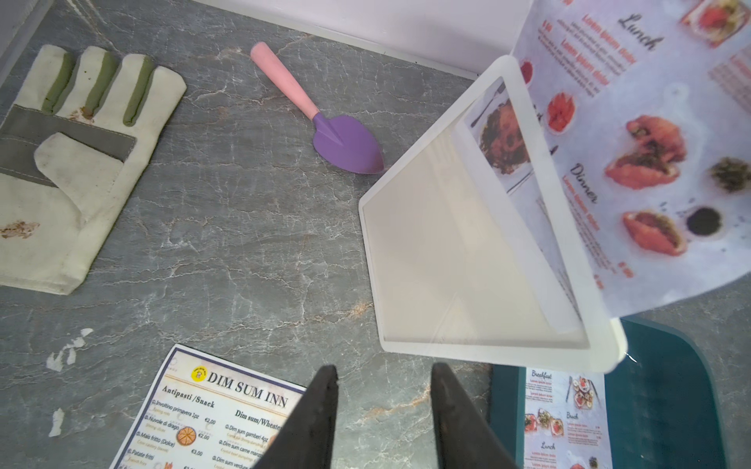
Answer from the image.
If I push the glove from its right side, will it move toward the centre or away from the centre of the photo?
Away from the centre
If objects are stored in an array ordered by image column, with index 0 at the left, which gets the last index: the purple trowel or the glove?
The purple trowel
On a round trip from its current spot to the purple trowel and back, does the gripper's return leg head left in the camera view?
No
